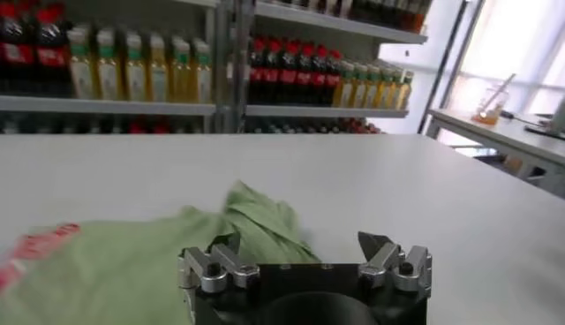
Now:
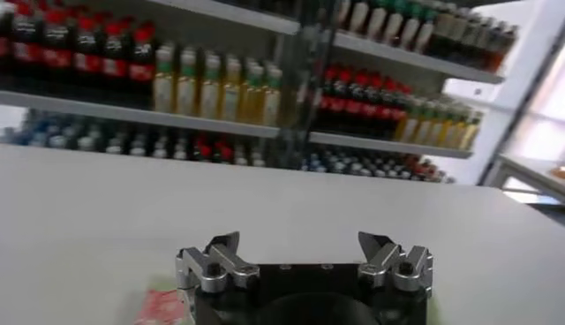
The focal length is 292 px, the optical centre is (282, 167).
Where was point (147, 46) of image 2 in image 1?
[55, 28]
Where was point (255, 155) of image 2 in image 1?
hidden
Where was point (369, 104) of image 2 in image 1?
[303, 72]
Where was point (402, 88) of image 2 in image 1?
[334, 55]
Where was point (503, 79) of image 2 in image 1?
[426, 38]
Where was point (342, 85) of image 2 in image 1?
[272, 55]
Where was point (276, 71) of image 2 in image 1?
[204, 46]
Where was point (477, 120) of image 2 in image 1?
[408, 79]
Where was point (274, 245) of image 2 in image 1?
[187, 197]
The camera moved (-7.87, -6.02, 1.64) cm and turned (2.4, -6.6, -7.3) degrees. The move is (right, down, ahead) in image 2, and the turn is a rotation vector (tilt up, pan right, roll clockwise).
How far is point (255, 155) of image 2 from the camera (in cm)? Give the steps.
Same point in image 1: hidden, so can't triangulate
Depth by eye ≈ 119.8 cm
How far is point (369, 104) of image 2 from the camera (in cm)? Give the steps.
Same point in image 1: (303, 72)
Lens distortion: small
Without the rotation = (303, 72) rotated by (-2.4, 6.6, 7.3) degrees = (348, 89)
Shift in x = 348 − 369 = -21 px
Pixels from centre = 348 − 282 = 66 px
Depth = (focal length × move right − pixels from centre × move ahead) ÷ shift = (292 × (-7.87) − 66 × 1.64) ÷ (-21) = (-2298.04 − 108.24) ÷ (-21) = -2406.28 ÷ (-21) = 114.6 cm
